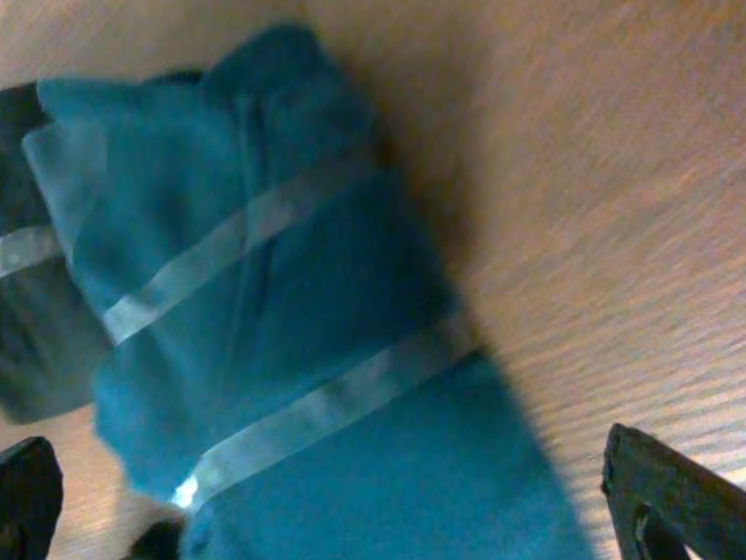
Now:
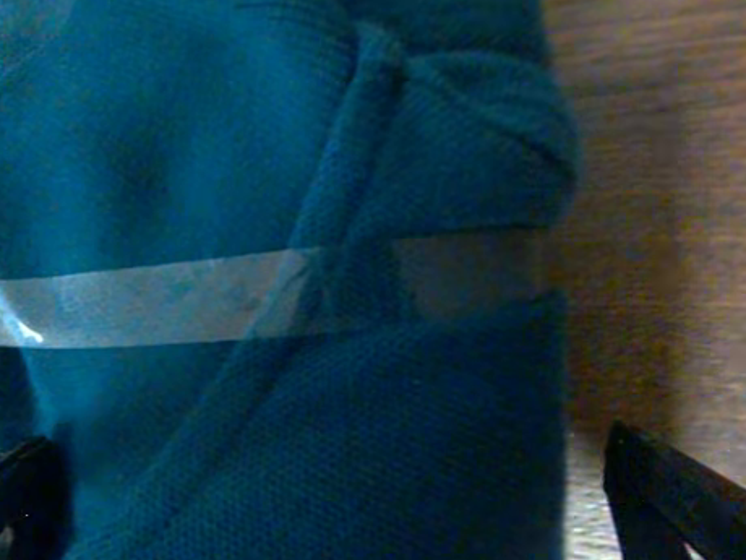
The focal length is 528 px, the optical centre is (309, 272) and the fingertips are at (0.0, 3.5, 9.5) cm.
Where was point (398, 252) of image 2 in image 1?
[292, 185]
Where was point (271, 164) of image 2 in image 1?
[223, 173]
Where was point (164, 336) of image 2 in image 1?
[211, 274]
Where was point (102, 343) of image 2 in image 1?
[185, 294]
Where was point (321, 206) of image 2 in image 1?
[253, 179]
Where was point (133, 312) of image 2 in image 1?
[193, 272]
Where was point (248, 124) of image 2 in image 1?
[208, 161]
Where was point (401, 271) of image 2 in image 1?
[296, 193]
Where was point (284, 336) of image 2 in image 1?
[264, 241]
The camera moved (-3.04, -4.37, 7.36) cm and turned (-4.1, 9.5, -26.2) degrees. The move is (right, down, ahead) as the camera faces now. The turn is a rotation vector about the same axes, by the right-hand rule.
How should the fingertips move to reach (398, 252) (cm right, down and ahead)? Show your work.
Match in image 1: (292, 185)
Lens distortion: small
Without the rotation = (292, 185) rotated by (4.1, -9.5, 26.2) degrees = (256, 127)
Shift in x = 256 − 398 = -142 px
Pixels from centre = 256 − 309 = -53 px
Depth = (focal length × move right − pixels from centre × move ahead) ÷ shift = (528 × (-3.04) − (-53) × 7.36) ÷ (-142) = (-1605.12 − (-390.08)) ÷ (-142) = -1215.04 ÷ (-142) = 8.6 cm
Right of the camera = (x − centre x) × depth ÷ focal length = (398 − 309) × 8.6 ÷ 528 = 1.4 cm
Down from the camera = (y − centre y) × depth ÷ focal length = (252 − 272) × 8.6 ÷ 528 = -0.3 cm
Offset = (right, down, depth) − fingertips = (1.4, -0.3, 8.6) − (0.0, 3.5, 9.5) = (1.4, -3.8, -0.9) cm
Between the fingers? no
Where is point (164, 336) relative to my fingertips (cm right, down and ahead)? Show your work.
Match in image 1: (211, 274)
Lens distortion: small
Without the rotation = (211, 274) rotated by (4.1, -9.5, 26.2) degrees = (138, 171)
Shift in y = 171 − 336 = -165 px
Pixels from centre = 171 − 272 = -101 px
Depth = (focal length × move down − pixels from centre × move ahead) ÷ shift = (528 × (-4.37) − (-101) × 7.36) ÷ (-165) = (-2307.36 − (-743.36)) ÷ (-165) = -1564 ÷ (-165) = 9.5 cm
Right of the camera = (x − centre x) × depth ÷ focal length = (164 − 309) × 9.5 ÷ 528 = -2.6 cm
Down from the camera = (y − centre y) × depth ÷ focal length = (336 − 272) × 9.5 ÷ 528 = 1.2 cm
Offset = (right, down, depth) − fingertips = (-2.6, 1.2, 9.5) − (0.0, 3.5, 9.5) = (-2.6, -2.3, 0.0) cm
Between the fingers? no
